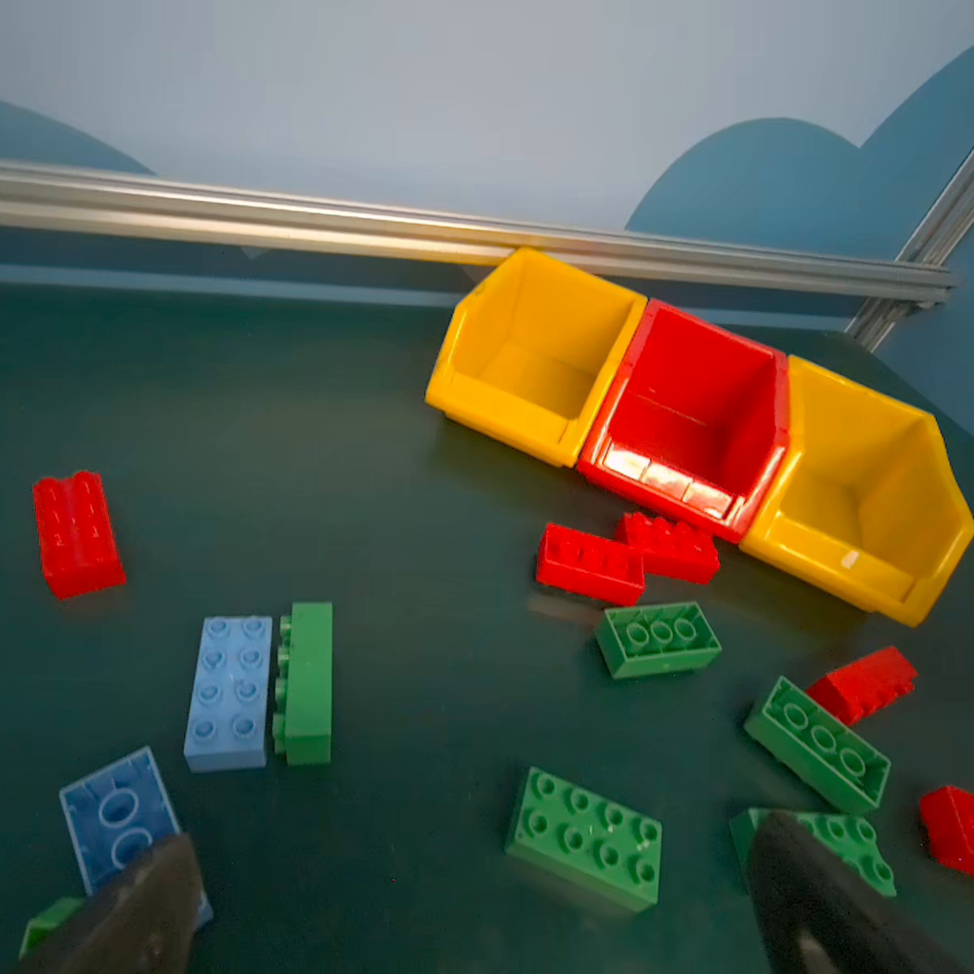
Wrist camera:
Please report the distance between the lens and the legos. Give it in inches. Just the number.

9.3

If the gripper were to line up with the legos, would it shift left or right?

right

